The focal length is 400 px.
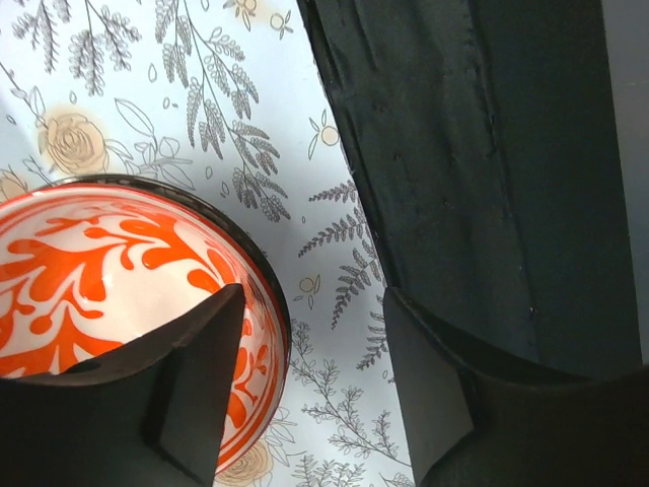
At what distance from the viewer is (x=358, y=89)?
0.176 m

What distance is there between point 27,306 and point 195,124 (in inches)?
3.99

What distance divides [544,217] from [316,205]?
0.113m

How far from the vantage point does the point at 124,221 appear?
15.7cm

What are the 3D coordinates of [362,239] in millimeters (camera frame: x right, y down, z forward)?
(22, -4, 195)

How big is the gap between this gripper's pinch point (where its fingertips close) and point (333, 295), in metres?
0.055

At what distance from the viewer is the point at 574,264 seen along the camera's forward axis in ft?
0.665

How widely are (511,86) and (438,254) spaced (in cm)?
8.3

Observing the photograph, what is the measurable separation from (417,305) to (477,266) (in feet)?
0.321

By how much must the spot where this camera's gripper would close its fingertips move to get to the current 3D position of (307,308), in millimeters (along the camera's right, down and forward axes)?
(-3, 14, 55)

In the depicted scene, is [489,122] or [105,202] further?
[489,122]

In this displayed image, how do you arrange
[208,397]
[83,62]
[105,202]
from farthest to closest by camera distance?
[83,62] → [105,202] → [208,397]

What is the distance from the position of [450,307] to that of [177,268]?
0.137 metres

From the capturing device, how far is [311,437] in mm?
227

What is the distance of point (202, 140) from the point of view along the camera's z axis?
0.588 feet

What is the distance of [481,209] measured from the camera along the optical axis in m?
0.193

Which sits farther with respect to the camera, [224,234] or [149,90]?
[149,90]

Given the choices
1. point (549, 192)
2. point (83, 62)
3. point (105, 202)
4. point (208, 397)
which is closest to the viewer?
point (208, 397)

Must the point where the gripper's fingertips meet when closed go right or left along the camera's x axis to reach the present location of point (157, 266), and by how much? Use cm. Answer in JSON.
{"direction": "left", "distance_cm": 6.8}

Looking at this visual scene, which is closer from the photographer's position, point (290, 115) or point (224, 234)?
point (224, 234)

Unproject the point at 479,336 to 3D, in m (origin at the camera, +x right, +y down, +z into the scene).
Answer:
(0.087, 0.048, 0.213)

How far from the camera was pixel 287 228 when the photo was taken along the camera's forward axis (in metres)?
0.192

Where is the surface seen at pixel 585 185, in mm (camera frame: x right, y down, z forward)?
(131, -30, 191)

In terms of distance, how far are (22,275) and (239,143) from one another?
0.101 metres

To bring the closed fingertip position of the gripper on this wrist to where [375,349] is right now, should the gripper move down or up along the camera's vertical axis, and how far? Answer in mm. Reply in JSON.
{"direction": "down", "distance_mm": 37}

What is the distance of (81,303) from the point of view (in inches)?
6.67

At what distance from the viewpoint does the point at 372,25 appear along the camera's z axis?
0.169 meters
